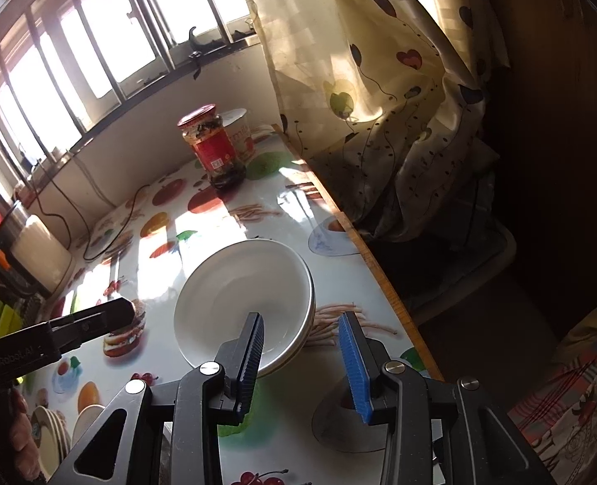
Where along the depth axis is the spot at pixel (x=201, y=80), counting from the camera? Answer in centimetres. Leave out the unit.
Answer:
45.9
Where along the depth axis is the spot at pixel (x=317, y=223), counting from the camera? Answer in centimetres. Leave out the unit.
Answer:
27.9
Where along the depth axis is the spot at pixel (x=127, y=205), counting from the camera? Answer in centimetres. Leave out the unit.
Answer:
53.1
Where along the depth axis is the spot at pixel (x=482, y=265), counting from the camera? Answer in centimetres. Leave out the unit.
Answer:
49.9
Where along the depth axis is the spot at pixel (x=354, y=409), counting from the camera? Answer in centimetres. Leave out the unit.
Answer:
14.8
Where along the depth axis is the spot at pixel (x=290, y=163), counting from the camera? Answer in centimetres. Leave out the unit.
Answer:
39.3
